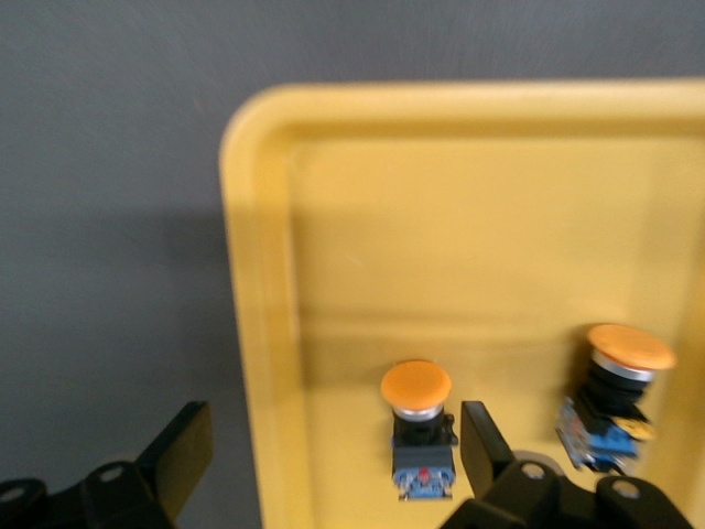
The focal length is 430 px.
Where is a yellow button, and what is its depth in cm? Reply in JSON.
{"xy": [414, 386], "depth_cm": 23.9}
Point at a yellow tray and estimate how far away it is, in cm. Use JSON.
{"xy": [452, 225], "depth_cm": 22.9}
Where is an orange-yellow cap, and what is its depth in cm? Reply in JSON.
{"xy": [632, 347], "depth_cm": 21.9}
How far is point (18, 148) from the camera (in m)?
0.241
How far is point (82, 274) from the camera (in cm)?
26.4
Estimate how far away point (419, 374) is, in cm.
24.6
